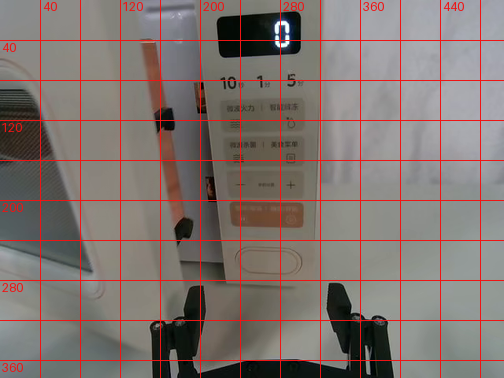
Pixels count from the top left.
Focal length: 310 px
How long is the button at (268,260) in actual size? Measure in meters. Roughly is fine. 0.06 meters
